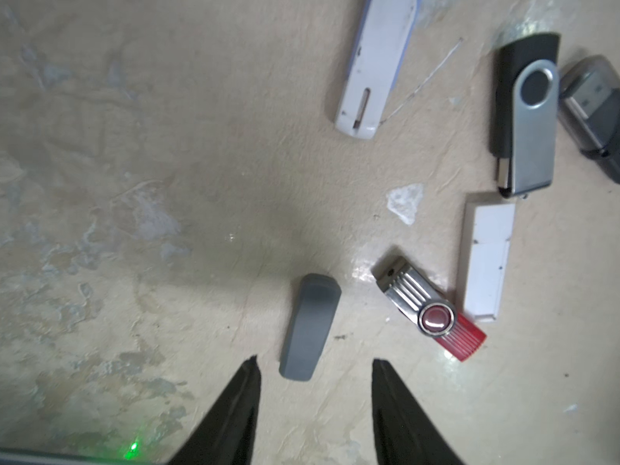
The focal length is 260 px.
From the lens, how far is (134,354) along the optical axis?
135mm

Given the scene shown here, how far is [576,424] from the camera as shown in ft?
0.513

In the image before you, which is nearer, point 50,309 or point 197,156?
point 197,156

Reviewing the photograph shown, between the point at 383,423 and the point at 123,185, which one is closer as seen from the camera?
the point at 383,423

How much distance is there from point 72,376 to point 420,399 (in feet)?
0.604

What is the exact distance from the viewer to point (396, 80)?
0.318 feet

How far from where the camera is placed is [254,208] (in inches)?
4.42

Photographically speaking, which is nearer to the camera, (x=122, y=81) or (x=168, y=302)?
(x=122, y=81)

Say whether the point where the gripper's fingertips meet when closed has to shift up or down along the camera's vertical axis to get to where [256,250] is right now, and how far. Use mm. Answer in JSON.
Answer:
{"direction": "up", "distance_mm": 41}

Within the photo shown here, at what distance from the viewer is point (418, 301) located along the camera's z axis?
0.378 feet

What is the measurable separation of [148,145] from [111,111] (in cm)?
1.6

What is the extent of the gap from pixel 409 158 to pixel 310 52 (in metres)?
0.054

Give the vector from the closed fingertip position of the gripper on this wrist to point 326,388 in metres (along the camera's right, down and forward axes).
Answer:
(0.004, 0.031, 0.047)

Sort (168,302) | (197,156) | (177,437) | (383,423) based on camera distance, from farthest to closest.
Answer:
1. (177,437)
2. (168,302)
3. (197,156)
4. (383,423)

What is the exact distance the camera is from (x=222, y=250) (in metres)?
0.118

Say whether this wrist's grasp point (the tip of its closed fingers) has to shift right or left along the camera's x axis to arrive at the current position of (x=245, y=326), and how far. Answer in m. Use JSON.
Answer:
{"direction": "left", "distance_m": 0.036}

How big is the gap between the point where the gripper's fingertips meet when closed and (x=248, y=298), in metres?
0.049

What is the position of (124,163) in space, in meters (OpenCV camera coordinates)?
(-0.073, -0.026, 0.106)

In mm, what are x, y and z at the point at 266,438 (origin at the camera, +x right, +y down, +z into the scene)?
(-25, 111, 154)

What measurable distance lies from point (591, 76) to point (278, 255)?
0.139 m

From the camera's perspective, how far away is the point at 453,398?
14.8 cm

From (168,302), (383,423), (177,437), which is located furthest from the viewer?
(177,437)

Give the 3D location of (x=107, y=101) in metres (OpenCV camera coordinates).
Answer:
(-0.075, -0.046, 0.099)

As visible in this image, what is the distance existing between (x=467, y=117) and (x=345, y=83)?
0.052 meters

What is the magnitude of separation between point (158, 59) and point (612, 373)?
0.889ft

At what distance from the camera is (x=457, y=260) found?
121mm

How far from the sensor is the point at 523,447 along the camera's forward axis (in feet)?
0.531
